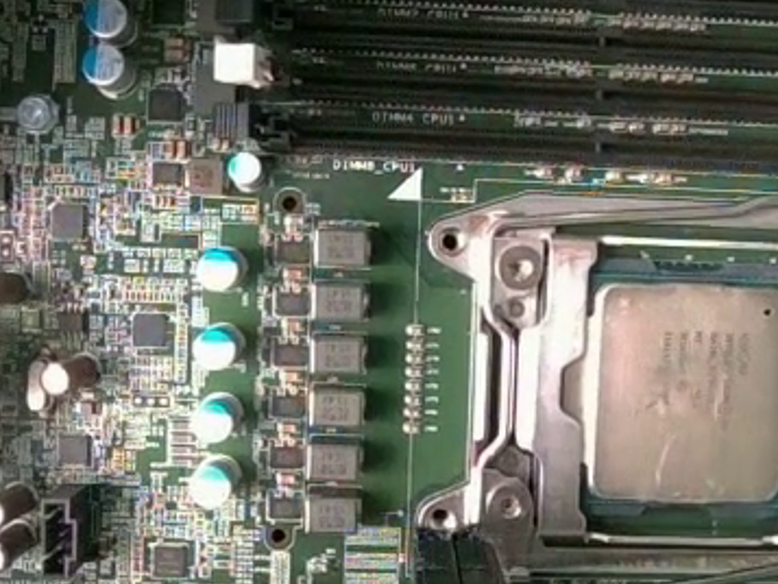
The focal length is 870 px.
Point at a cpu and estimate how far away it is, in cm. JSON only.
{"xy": [691, 399], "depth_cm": 16.9}
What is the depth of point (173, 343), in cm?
17.3
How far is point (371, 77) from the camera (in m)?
0.170
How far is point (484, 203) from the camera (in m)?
0.174
